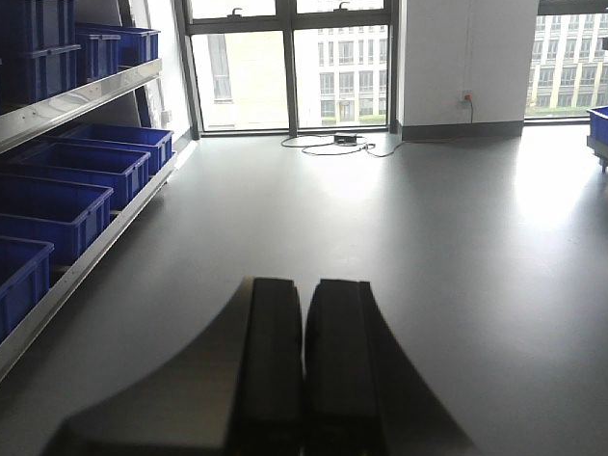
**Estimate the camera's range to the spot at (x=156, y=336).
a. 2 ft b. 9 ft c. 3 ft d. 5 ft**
d

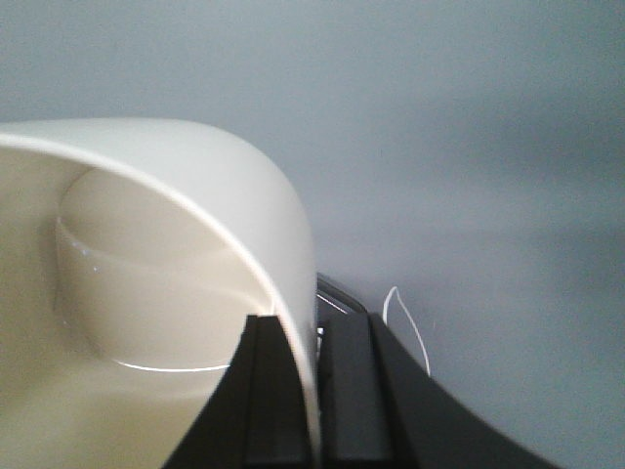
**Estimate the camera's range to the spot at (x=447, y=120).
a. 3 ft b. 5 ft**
a

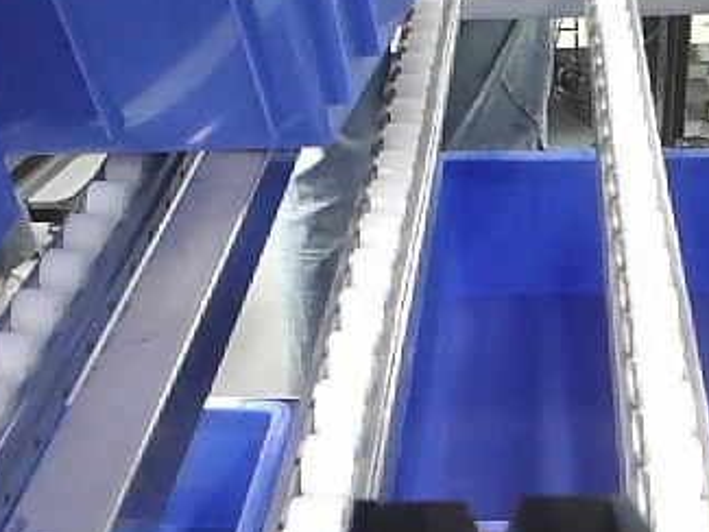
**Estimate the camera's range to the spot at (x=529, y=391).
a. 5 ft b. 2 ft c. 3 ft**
c

